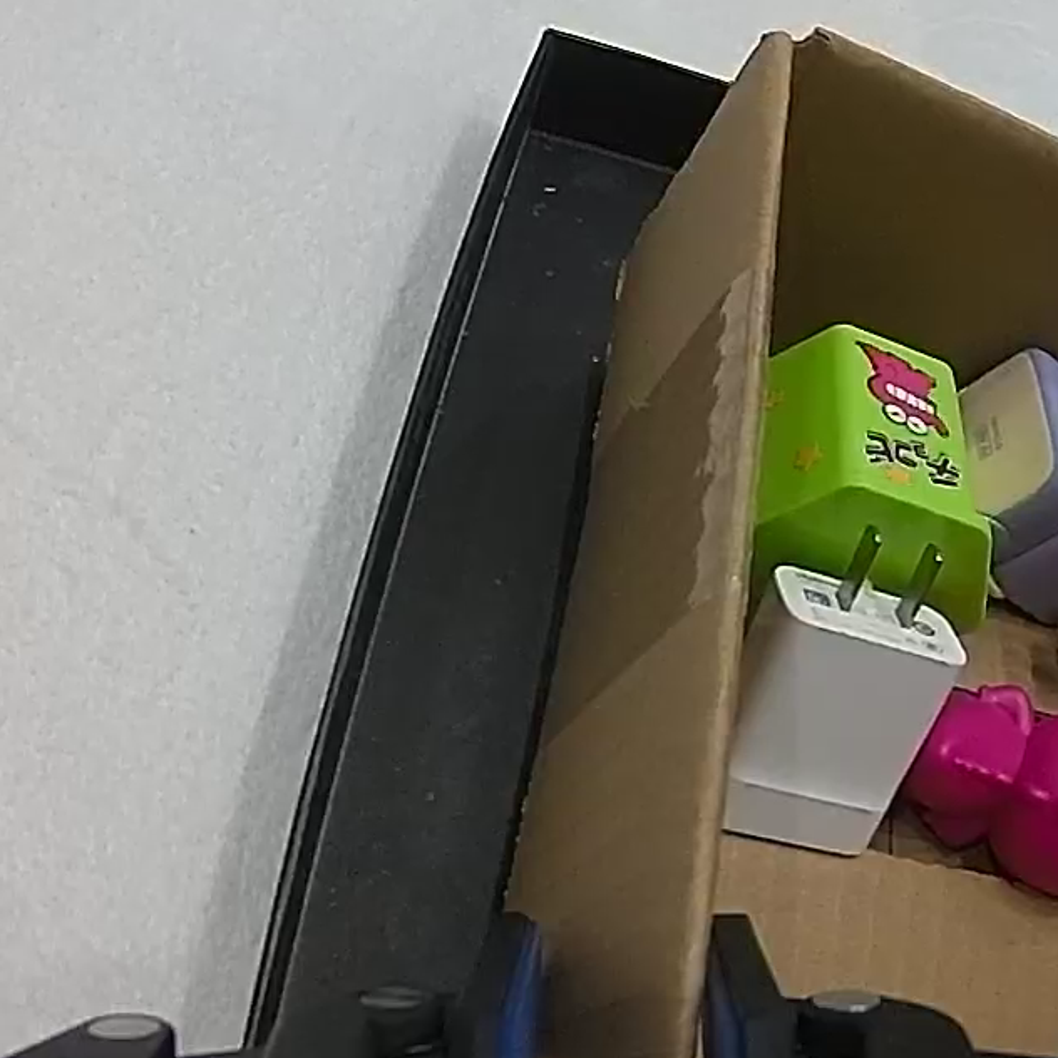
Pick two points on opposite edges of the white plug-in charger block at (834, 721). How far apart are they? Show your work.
Actual size: about 4.7 cm
Opposite edges: (800, 846), (872, 590)
Size in the image = sqrt((872 - 800)^2 + (846 - 590)^2) = 266 px
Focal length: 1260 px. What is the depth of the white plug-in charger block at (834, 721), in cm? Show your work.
Distance from the camera = focal length * actual size / size in the image = 1260 * 4.7 / 266 = 22.3 cm
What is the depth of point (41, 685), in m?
0.203
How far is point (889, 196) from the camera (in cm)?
22.6
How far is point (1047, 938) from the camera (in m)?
0.229
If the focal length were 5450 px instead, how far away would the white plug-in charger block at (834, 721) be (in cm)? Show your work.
Distance from the camera = focal length * actual size / size in the image = 5450 * 4.7 / 266 = 96.3 cm
